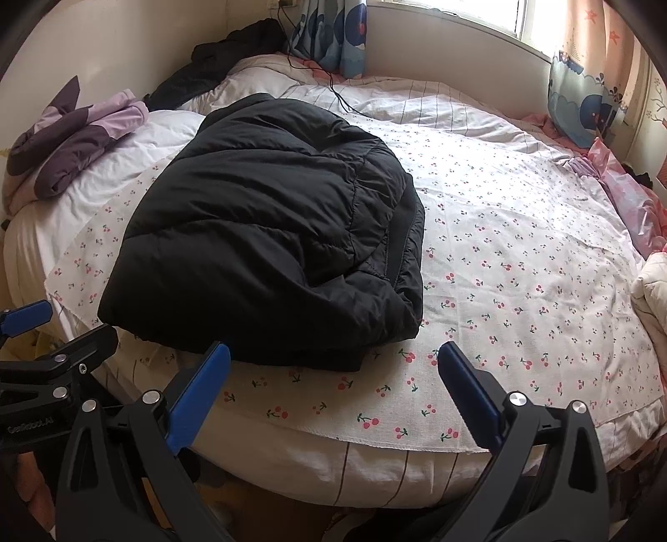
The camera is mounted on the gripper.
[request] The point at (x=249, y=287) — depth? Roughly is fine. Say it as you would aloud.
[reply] fifteen centimetres
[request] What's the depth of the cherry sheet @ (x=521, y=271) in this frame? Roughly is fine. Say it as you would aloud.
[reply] thirty centimetres
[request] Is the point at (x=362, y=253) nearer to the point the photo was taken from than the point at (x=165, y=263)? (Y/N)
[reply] N
